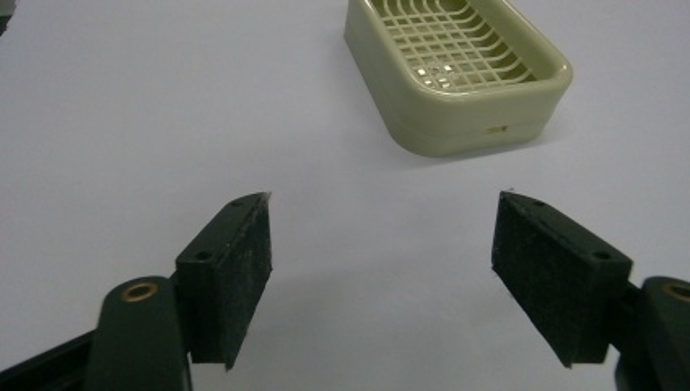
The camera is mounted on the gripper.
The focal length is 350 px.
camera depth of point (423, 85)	150 millimetres
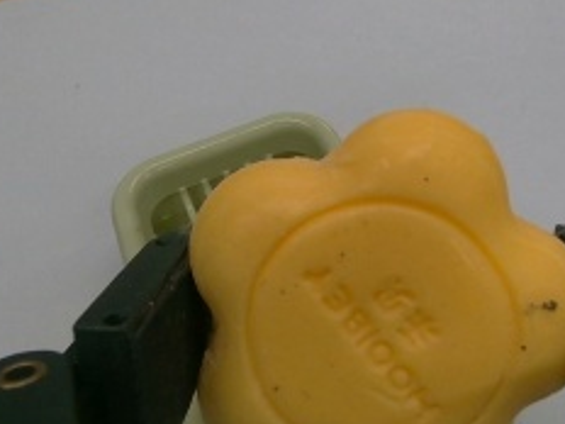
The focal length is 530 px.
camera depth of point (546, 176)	213 millimetres
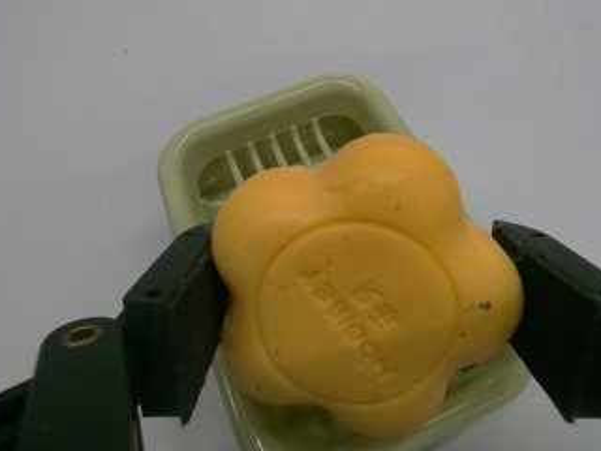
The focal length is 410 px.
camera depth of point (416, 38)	201 millimetres
